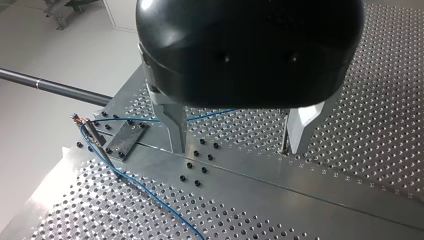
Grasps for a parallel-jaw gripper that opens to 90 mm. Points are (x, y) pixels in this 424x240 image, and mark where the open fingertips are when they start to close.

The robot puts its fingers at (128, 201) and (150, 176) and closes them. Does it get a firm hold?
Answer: No

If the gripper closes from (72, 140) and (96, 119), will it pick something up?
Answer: Yes

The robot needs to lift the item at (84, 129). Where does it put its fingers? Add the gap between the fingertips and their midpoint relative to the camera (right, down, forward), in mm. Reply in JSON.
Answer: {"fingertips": [[75, 144], [104, 119]], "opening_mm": 58, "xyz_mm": [-195, 4, 474]}

